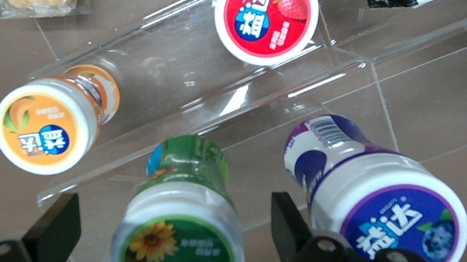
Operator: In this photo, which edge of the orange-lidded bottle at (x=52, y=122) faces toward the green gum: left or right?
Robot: right
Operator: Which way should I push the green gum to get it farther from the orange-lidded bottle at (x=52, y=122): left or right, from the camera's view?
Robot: right
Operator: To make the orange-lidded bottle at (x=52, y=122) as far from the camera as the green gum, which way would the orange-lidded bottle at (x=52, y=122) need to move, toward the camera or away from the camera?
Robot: toward the camera
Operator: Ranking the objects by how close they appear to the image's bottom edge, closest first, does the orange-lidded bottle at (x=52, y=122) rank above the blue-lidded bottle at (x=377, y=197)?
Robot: no
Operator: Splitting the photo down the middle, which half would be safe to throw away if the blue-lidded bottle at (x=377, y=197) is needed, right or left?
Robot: left
